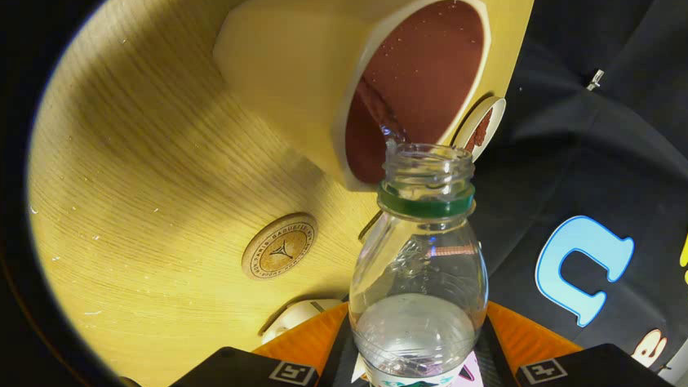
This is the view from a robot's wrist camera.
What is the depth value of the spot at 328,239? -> 38.0 centimeters.
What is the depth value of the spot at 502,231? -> 58.9 centimeters.
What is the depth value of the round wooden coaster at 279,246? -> 27.8 centimeters.
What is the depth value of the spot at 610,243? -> 45.5 centimeters.
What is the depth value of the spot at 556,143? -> 63.8 centimeters.
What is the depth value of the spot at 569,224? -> 52.8 centimeters.
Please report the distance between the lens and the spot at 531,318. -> Approximately 47.6 centimeters.
